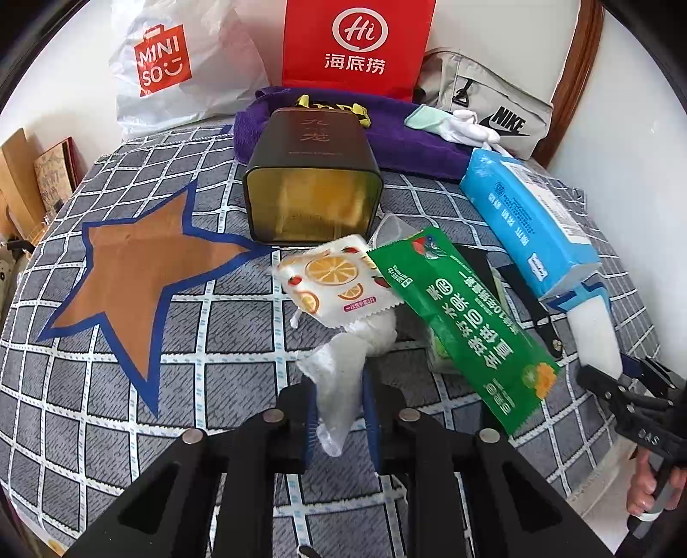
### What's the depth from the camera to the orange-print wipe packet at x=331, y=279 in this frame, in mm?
137

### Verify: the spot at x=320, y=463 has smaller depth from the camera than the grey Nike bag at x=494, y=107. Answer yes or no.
yes

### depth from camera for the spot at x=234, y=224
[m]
0.178

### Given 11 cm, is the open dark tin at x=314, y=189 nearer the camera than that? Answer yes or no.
no

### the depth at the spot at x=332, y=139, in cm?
15.0

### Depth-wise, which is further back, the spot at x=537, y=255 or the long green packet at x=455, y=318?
spot at x=537, y=255

